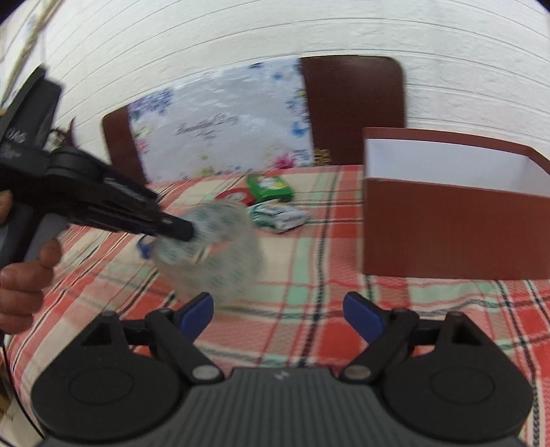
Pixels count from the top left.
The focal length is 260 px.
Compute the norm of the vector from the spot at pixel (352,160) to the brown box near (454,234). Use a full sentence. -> The straight-line distance between the spot at pixel (352,160) and the brown box near (454,234) is 34.6 centimetres.
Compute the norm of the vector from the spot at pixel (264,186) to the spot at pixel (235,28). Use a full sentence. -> The straight-line distance between the spot at pixel (264,186) and the spot at pixel (235,28) is 37.5 centimetres.
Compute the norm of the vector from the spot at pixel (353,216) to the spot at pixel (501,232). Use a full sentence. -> The straight-line distance between the spot at pixel (353,216) and the spot at pixel (501,232) is 19.2 centimetres.
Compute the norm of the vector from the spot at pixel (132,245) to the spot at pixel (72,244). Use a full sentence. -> The straight-line distance between the spot at pixel (132,245) and the spot at pixel (72,244) is 19.7 centimetres.
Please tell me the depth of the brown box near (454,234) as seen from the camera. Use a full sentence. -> Along the camera's viewing axis, the brown box near (454,234) is 17.4 centimetres out.
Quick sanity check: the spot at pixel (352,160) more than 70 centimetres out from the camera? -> No.
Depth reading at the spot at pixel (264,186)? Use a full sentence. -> Along the camera's viewing axis, the spot at pixel (264,186) is 36.5 centimetres out.
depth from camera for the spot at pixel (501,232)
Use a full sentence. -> From the lens, the spot at pixel (501,232) is about 15.6 centimetres away.
